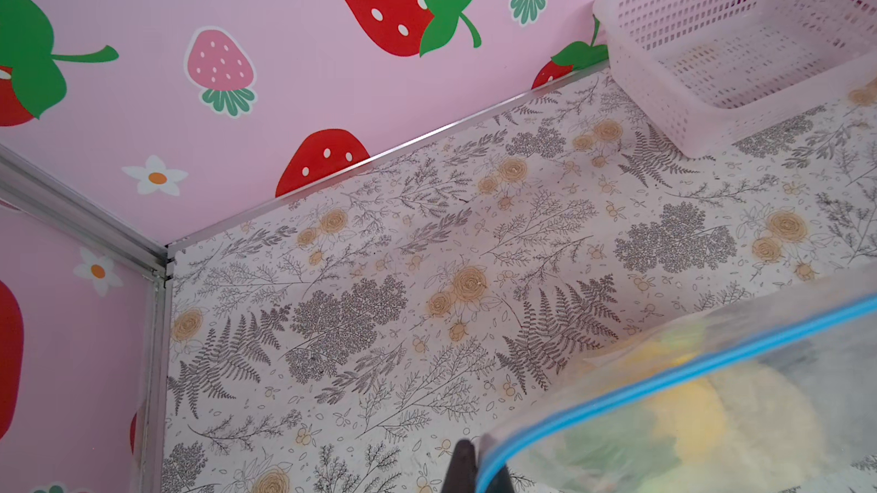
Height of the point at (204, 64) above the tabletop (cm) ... 18
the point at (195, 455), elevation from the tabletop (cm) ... 0
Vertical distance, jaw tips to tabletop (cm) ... 29
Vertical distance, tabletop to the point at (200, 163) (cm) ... 8
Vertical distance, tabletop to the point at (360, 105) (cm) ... 7
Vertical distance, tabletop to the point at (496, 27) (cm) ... 10
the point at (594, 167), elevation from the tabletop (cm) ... 0
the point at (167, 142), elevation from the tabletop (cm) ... 12
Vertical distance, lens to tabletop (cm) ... 39
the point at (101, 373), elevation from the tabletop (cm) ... 2
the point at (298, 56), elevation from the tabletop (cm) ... 15
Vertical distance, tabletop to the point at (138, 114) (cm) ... 16
